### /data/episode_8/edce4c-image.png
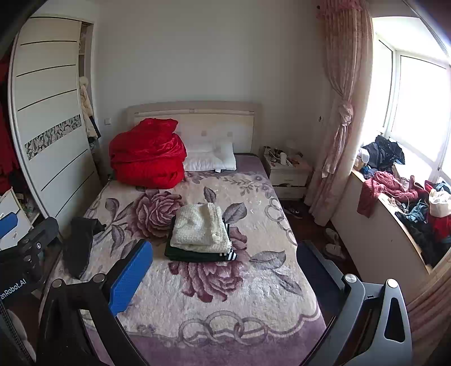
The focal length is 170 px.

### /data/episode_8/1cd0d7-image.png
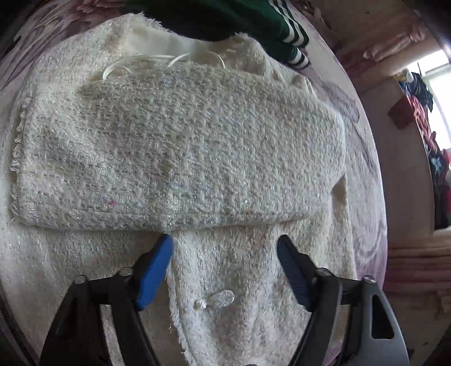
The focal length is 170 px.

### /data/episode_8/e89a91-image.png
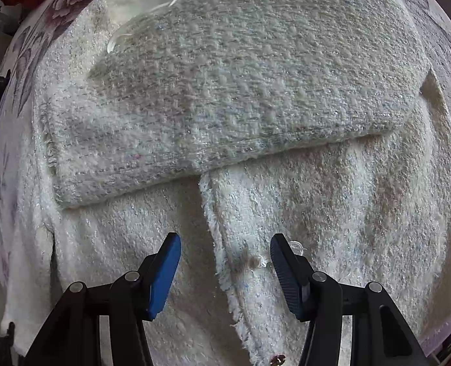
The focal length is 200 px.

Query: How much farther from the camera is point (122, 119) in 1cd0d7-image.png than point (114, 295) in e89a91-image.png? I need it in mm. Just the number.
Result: 63
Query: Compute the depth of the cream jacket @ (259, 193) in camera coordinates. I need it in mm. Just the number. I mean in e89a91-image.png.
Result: 129
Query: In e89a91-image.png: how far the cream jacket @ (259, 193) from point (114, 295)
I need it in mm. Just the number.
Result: 101
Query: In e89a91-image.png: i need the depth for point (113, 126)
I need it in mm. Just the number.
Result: 132
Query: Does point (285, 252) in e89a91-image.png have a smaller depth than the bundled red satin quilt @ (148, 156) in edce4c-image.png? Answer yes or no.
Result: Yes
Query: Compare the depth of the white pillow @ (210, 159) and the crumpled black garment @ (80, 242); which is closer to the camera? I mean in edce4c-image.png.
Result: crumpled black garment
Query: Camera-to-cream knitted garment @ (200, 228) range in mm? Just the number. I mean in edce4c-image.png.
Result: 791
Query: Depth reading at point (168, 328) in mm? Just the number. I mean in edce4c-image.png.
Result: 495
